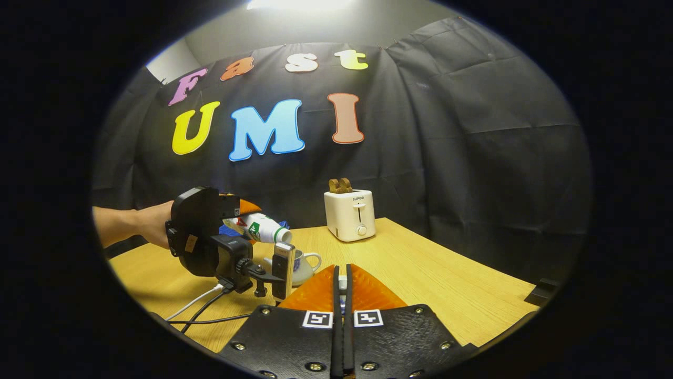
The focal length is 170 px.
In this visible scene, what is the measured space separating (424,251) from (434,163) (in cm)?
42.1

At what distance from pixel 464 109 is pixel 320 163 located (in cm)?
65.0

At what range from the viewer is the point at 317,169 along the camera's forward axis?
0.729 metres

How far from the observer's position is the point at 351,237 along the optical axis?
19.21 inches

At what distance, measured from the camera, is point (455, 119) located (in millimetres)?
444

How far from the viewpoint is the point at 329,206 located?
1.934 feet

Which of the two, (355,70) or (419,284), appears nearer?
(419,284)

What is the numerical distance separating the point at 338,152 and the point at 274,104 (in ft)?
1.416

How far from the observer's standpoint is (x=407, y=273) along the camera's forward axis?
0.854 feet

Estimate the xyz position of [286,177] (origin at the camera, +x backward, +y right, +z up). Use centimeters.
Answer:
(-70.3, -21.9, 8.3)

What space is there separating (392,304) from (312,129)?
0.770 meters

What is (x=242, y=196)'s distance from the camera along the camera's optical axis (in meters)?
0.676

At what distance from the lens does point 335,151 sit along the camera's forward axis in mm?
740

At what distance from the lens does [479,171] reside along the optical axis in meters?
0.388

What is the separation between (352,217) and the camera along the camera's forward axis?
1.591ft

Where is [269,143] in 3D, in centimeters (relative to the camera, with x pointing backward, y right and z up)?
(-67.6, -29.9, 25.6)

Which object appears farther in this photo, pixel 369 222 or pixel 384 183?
pixel 384 183

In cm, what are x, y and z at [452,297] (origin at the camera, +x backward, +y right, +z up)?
(-15.2, 16.6, -16.8)

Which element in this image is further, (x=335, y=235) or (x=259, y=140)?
(x=259, y=140)

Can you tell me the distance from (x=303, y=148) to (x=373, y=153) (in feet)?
1.077

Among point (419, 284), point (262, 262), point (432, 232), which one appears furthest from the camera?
point (432, 232)

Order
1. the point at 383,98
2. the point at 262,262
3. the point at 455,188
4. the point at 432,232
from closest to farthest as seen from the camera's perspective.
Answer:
the point at 262,262 < the point at 455,188 < the point at 432,232 < the point at 383,98

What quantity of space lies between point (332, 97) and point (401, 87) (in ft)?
1.277
